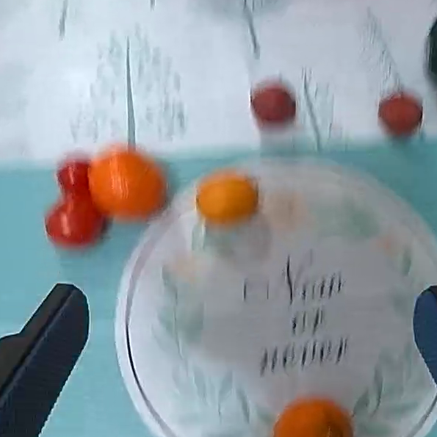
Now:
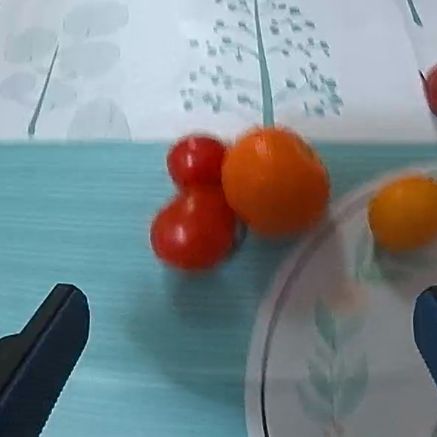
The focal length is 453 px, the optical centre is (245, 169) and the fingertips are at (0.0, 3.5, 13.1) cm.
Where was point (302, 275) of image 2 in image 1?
[153, 251]
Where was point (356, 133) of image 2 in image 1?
[198, 145]
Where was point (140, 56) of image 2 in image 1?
[43, 100]
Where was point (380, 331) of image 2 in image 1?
[212, 287]
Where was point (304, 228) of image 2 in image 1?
[151, 217]
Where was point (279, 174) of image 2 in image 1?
[124, 178]
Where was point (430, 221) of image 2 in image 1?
[249, 206]
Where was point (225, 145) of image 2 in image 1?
[96, 163]
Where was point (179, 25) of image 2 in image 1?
[71, 76]
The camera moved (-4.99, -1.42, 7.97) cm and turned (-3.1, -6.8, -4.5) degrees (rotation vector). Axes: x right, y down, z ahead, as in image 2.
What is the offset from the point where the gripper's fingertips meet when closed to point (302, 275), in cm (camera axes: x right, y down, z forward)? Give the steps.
Match in image 1: (153, 251)
Lens distortion: small
Corrected for the turn = (153, 251) rotated by (3.1, 6.8, 4.5) degrees = (203, 220)
Parallax in x = 203 - 302 = -99 px
Pixels from centre = 203 - 245 = -42 px
Depth = (focal length × move right - pixels from centre × move ahead) / parallax = (453 × (-4.99) - (-42) × 7.97) / (-99) = (-2260.47 - (-334.74)) / (-99) = -1925.73 / (-99) = 19.5 cm
Right of the camera ≈ 2.5 cm
Down from the camera ≈ 4.7 cm
Offset = (right, down, depth) - fingertips = (2.5, 4.7, 19.5) - (0.0, 3.5, 13.1) = (2.5, 1.2, 6.4) cm
Between the fingers? no
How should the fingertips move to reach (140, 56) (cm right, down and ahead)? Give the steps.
Match in image 1: (43, 100)
Lens distortion: too large to triangulate
Depth ≈ 24.6 cm
Right of the camera ≈ -5.9 cm
Down from the camera ≈ -6.4 cm
Offset = (right, down, depth) - fingertips = (-5.9, -6.4, 24.6) - (0.0, 3.5, 13.1) = (-5.9, -9.9, 11.5) cm
Between the fingers? no
